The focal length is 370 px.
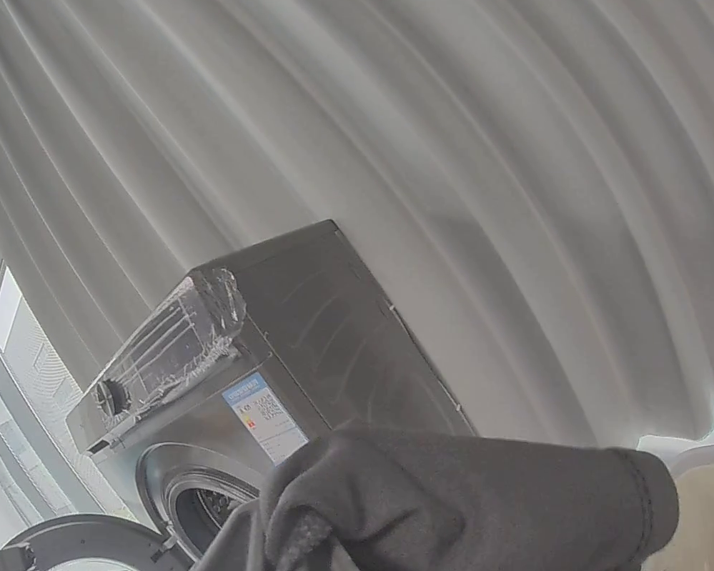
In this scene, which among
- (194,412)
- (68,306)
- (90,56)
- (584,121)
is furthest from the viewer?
(68,306)

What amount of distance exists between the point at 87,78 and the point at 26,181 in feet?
1.456

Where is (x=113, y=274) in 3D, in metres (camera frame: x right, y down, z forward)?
(-0.744, -0.043, 0.987)

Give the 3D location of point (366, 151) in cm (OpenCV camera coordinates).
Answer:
(2.4, -26.8, 73.3)

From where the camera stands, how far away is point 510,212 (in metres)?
0.671

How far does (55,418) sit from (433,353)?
257.5cm

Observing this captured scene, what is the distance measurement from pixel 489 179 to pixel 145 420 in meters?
0.701

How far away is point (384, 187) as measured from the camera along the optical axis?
0.738 meters

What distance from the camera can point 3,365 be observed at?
1.939m

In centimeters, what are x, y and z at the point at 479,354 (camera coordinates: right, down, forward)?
(25.3, 13.6, 75.1)

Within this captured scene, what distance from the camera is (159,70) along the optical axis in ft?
2.546

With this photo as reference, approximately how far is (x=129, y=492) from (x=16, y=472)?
3318 mm

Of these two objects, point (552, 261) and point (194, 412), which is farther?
point (552, 261)

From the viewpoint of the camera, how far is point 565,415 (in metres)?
0.731

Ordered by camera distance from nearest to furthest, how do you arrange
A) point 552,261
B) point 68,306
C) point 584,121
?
point 584,121
point 552,261
point 68,306

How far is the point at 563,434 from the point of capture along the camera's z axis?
0.760 metres

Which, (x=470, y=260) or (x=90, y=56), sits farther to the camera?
(x=90, y=56)

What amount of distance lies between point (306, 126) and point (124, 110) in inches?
23.95

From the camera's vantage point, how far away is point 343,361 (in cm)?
48.7

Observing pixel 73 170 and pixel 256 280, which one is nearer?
pixel 256 280

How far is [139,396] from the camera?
1.438 ft

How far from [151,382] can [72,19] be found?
1.197 m

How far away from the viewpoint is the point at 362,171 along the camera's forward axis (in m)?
0.729
